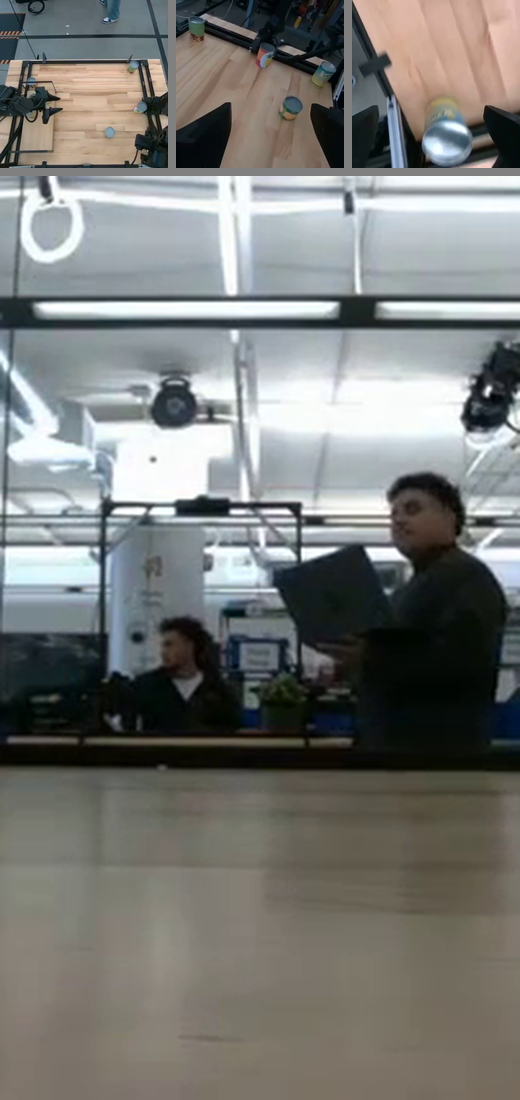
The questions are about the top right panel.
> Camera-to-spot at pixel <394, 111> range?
280 millimetres
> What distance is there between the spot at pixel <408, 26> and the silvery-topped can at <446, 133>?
183 millimetres
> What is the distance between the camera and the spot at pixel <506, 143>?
90 millimetres
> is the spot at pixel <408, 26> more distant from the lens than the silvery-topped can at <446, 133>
Yep
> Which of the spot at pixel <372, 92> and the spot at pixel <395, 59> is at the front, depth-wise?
The spot at pixel <395, 59>
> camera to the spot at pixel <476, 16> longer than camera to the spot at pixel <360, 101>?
Nope
